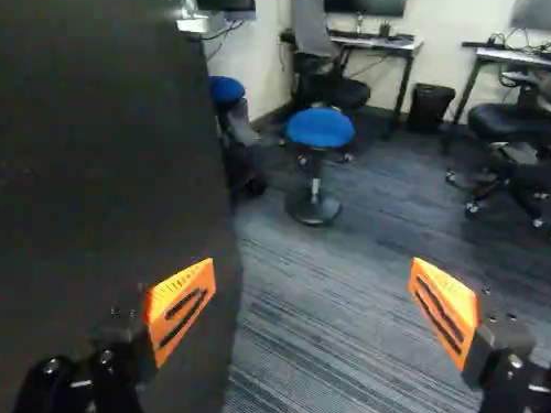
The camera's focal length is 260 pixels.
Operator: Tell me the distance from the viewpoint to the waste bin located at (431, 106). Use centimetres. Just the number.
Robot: 231.1
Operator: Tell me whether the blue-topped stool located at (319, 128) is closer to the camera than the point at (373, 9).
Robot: Yes
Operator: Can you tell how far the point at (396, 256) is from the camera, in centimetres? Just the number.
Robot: 129.4
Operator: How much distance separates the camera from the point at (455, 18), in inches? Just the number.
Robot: 80.2
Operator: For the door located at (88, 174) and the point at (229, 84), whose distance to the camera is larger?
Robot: point at (229, 84)
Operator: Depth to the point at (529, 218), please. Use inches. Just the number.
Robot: 57.3
